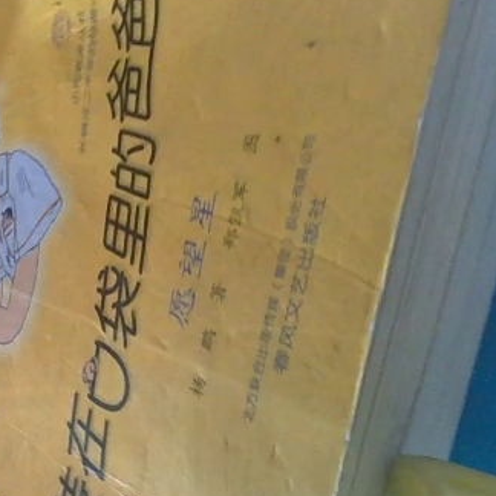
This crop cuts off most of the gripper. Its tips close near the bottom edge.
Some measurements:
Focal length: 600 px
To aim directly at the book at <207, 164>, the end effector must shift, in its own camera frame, up.
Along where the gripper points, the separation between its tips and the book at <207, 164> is 4 cm.
